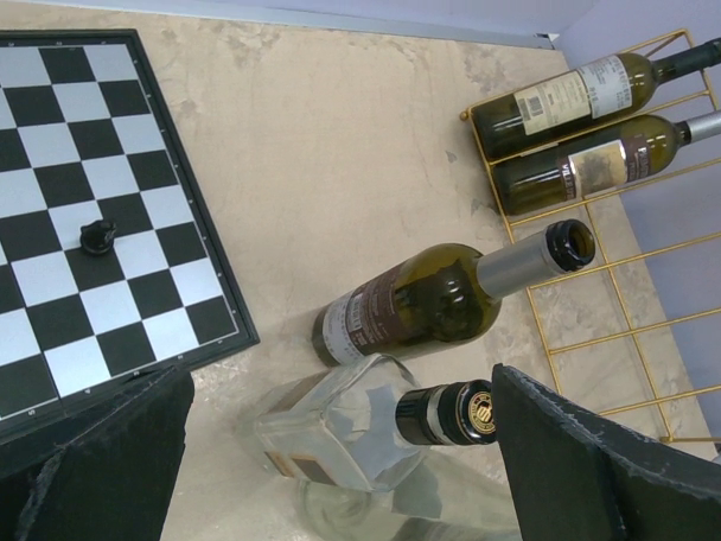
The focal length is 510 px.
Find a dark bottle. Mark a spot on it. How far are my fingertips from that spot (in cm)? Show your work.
Where the fingertips would meet: at (340, 373), depth ≈ 14.8 cm
Dark bottle: at (606, 89), depth ≈ 59.4 cm
Forward = object depth − fingertip depth = 59.4 − 14.8 = 44.6 cm
Right of the fingertips ≈ 28.8 cm
Down from the fingertips ≈ -25.9 cm
Distance = √(forward² + right² + down²) = √(44.6² + 28.8² + (-25.9)²) = 59.1 cm
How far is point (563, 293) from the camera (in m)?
0.702
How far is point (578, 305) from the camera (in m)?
0.711
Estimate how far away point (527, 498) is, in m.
0.120
